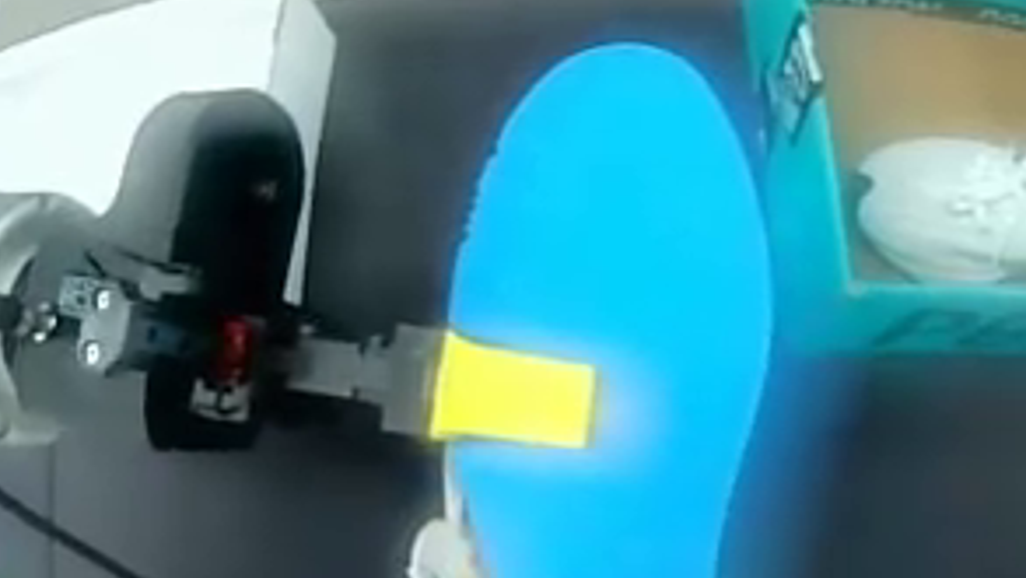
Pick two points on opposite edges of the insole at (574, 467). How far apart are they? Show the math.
Real size: about 7.5 cm
Endpoints: (456, 467), (740, 467)
Size in the image = 740 - 456 = 284 px
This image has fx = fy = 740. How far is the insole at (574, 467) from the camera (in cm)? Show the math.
Depth = focal length * real size / size in the image = 740 * 7.5 / 284 = 19.5 cm
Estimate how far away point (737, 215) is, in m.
0.197
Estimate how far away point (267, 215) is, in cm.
21.6
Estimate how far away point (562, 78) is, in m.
0.203
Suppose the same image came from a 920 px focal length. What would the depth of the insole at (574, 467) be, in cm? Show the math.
Depth = focal length * real size / size in the image = 920 * 7.5 / 284 = 24.3 cm
